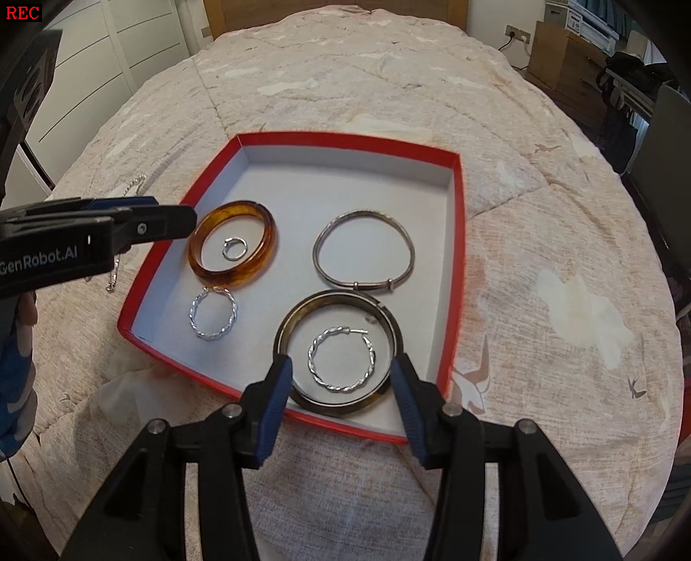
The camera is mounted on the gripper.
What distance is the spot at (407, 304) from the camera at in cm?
16.4 centimeters.
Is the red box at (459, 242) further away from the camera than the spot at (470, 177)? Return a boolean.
False
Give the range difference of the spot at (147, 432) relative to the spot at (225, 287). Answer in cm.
-12.0 centimeters.
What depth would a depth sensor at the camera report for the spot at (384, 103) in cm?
29.8 centimeters.
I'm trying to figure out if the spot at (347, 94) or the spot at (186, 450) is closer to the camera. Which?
The spot at (186, 450).
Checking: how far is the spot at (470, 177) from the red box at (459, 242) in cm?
10.3 centimeters.
